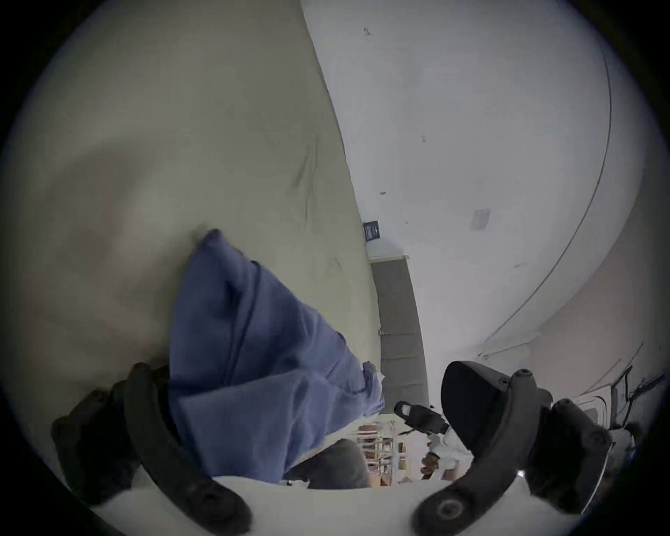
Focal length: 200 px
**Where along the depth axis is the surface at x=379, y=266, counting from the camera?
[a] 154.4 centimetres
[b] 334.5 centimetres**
[a]

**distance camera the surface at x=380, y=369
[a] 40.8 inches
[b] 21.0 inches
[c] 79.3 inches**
[a]

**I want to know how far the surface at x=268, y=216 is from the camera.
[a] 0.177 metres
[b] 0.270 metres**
[a]

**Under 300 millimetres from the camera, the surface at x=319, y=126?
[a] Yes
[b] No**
[b]

